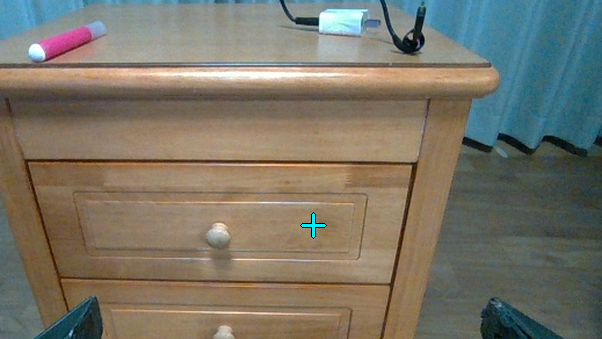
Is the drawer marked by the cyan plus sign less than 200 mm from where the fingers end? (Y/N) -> N
